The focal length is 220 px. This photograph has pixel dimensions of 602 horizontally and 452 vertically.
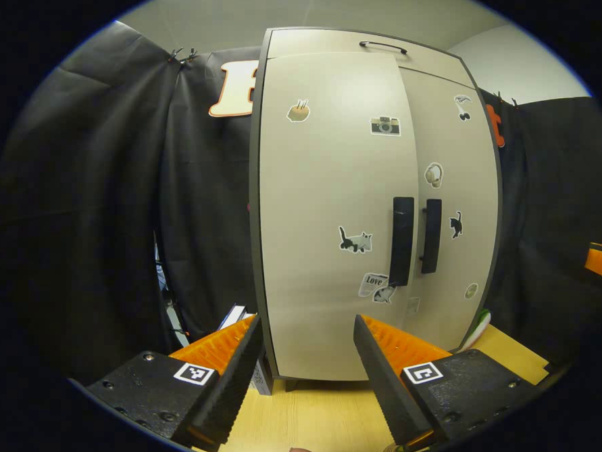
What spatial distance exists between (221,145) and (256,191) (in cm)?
44.3

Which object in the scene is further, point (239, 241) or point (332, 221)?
point (239, 241)

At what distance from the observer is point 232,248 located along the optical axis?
0.71 m

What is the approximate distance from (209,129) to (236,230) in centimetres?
41.1

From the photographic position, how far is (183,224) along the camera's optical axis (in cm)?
65.8

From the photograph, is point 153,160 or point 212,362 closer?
point 212,362

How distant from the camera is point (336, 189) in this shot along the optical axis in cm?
32.1

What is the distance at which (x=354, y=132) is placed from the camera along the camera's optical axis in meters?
0.31

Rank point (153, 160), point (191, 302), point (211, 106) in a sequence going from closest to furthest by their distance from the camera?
point (153, 160)
point (211, 106)
point (191, 302)

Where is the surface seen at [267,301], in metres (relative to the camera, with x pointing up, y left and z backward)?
(-0.151, 0.059, -0.358)

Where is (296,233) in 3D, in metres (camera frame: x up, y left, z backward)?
(-0.013, 0.007, -0.336)

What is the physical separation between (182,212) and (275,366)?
0.59m

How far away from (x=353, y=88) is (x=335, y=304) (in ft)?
1.40

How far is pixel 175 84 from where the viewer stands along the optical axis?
1.832 ft

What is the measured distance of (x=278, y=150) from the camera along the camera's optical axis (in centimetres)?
32.2

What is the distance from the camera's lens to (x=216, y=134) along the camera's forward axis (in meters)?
0.64

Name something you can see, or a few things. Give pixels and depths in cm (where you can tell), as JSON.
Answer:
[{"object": "coaster", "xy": [396, 450]}, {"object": "white cabinet", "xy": [337, 200], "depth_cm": 32.3}]

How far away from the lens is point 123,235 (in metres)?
0.45
